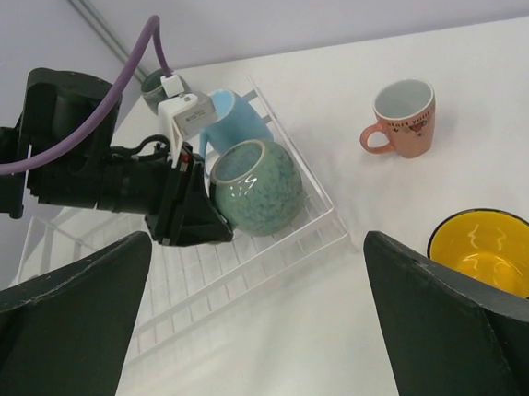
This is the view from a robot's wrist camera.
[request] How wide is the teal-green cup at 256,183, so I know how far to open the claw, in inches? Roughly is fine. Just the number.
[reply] 4
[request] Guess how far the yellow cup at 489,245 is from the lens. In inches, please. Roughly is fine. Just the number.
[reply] 14
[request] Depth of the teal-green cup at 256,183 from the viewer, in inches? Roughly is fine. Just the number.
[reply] 15
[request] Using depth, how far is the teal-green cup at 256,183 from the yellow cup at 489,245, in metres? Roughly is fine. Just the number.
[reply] 0.24
